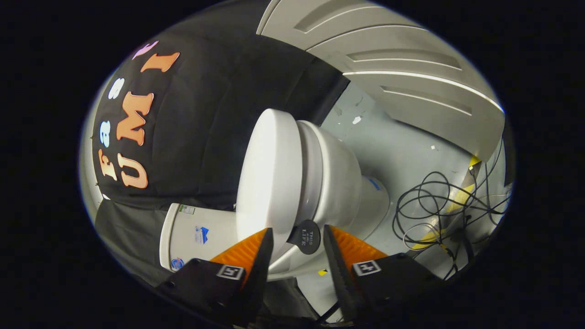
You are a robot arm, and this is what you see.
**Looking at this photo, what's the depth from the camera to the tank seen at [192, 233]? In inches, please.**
about 16.2 inches

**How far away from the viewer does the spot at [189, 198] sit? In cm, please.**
about 106.5 centimetres

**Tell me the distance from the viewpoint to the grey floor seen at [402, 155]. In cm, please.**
about 48.4 centimetres

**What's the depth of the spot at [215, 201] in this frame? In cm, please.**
about 121.4 centimetres

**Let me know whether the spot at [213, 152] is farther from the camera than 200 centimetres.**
nope

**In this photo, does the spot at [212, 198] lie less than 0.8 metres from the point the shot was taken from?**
nope

